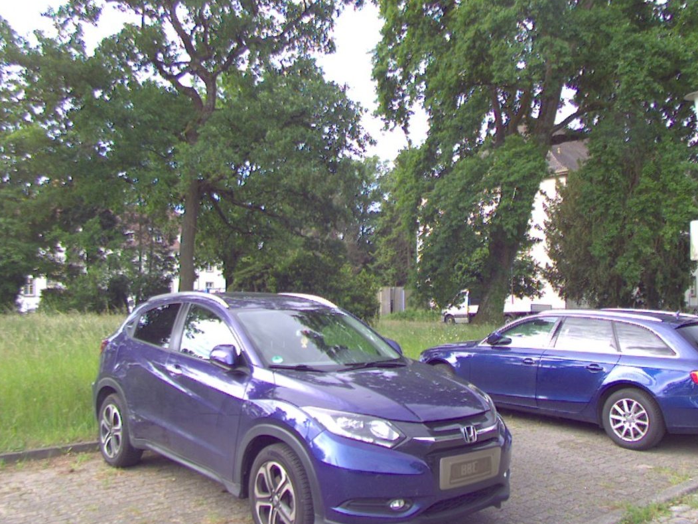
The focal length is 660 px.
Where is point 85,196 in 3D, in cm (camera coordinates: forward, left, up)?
(2001, 802, 189)

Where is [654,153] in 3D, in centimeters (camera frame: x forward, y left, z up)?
(2247, -1024, 349)

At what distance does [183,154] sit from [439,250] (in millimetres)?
10729

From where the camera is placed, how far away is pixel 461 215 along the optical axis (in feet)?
77.9

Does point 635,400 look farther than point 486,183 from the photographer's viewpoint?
No

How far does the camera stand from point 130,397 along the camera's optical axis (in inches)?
220

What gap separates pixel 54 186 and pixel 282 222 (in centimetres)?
900

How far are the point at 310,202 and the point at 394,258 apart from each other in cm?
4233

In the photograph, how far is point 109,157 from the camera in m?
22.9

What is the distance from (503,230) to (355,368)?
23.6 m

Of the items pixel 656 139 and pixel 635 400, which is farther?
pixel 656 139

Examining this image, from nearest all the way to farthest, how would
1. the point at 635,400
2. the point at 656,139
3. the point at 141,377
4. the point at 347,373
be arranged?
the point at 347,373, the point at 141,377, the point at 635,400, the point at 656,139

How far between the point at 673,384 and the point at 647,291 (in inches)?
1757

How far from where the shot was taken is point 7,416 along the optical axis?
6547 millimetres

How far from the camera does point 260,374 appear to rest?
4418 millimetres

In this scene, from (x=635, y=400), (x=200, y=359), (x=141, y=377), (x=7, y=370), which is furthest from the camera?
(x=7, y=370)

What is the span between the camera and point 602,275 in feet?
134

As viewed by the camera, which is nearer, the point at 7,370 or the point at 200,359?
the point at 200,359

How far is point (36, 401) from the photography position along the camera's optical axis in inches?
278

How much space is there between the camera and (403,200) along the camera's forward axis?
103 ft

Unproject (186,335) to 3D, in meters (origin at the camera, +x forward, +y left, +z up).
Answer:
(6.18, 1.54, -0.67)

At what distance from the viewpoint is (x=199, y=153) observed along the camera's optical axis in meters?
18.4

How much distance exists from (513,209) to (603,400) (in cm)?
2035
